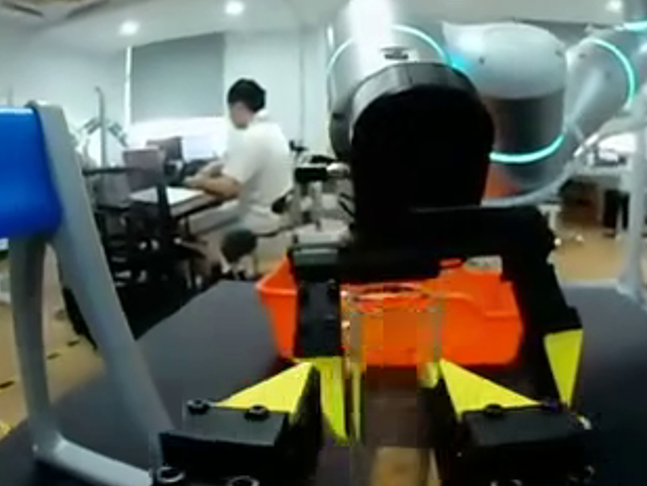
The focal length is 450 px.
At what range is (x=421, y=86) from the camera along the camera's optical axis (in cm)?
17.9

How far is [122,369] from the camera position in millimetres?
235

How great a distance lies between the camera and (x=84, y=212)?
227 mm

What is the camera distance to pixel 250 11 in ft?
14.72

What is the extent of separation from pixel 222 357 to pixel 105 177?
4.334 feet

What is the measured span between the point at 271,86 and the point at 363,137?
18.134 ft

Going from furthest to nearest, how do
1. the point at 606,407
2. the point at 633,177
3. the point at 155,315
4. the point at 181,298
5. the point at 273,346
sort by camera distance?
1. the point at 633,177
2. the point at 181,298
3. the point at 155,315
4. the point at 273,346
5. the point at 606,407

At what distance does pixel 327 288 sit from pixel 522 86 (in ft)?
0.75

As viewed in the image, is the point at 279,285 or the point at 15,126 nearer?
the point at 15,126

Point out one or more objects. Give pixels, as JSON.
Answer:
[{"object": "clear test tube", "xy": [394, 401]}]

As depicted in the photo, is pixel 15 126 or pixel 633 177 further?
pixel 633 177

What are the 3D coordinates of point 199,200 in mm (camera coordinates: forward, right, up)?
(2200, -630, 208)

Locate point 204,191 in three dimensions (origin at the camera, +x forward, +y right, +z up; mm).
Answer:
(2356, -652, 268)

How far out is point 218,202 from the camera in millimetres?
2484

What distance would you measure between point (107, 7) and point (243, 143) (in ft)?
9.49

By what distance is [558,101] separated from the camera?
1.045ft

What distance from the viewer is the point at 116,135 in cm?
295.8

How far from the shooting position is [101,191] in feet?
5.50
